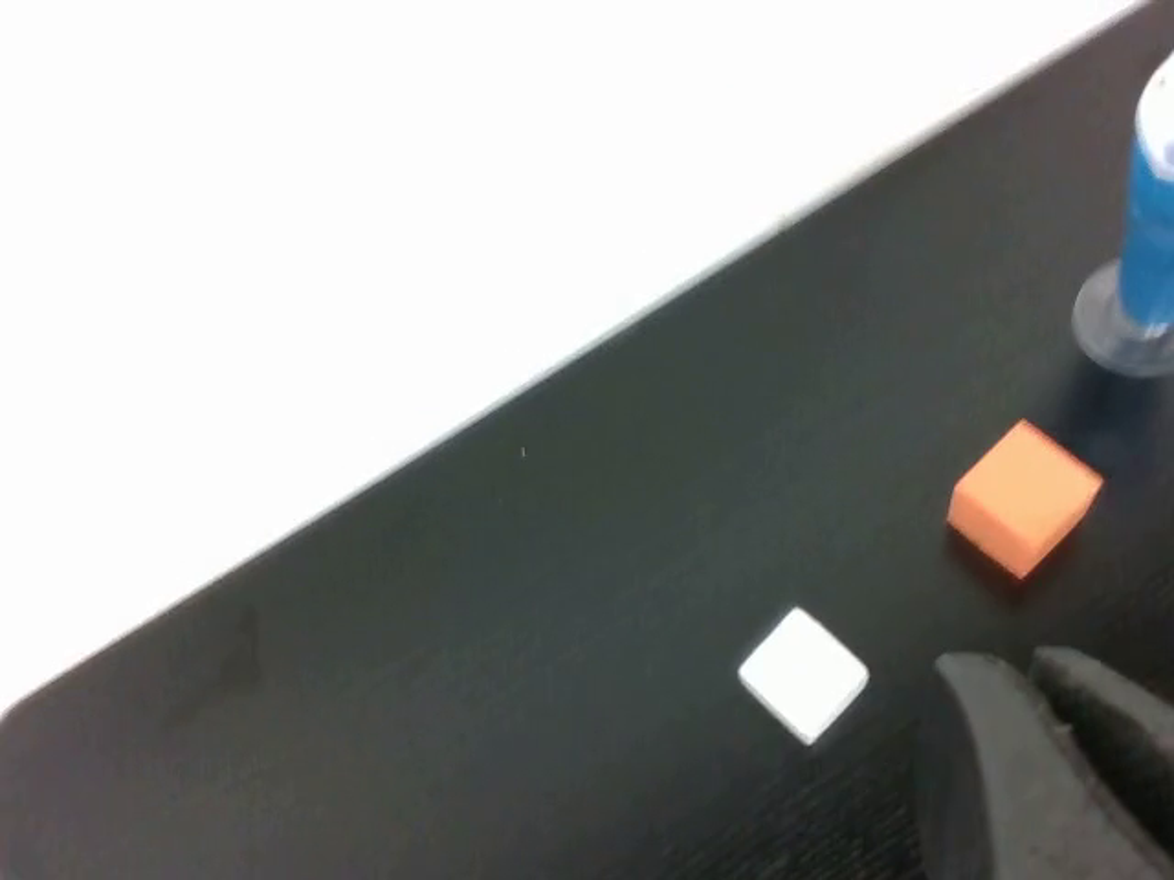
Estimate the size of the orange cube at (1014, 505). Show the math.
Physical size ≈ 5.3 cm
Edges: (980, 549), (1062, 447)
Apparent size = √((1062 - 980)² + (549 - 447)²) = 131 px
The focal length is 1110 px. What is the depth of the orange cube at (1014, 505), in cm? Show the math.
Depth = focal length × physical size / apparent size = 1110 × 5.3 / 131 = 44.9 cm
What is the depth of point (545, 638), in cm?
49.0
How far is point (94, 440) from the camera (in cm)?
44.0
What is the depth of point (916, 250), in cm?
53.6
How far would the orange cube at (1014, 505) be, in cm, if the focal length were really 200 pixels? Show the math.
Depth = focal length × physical size / apparent size = 200 × 5.3 / 131 = 8.1 cm
